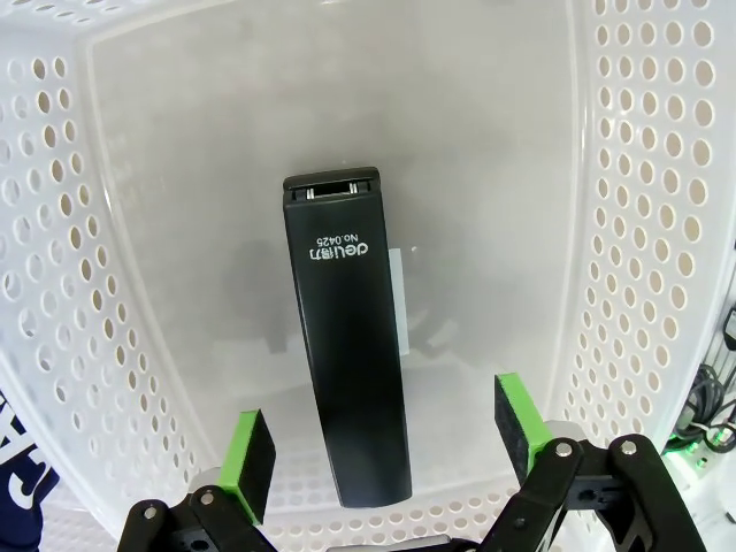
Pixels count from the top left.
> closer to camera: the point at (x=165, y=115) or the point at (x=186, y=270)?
the point at (x=165, y=115)
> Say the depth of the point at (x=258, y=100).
13.5 cm
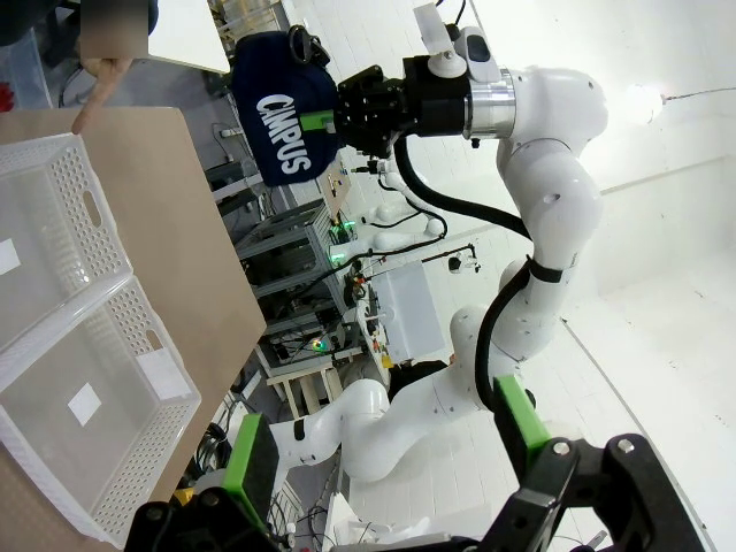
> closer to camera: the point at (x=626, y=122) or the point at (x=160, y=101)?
the point at (x=160, y=101)
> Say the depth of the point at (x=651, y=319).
313.5 cm
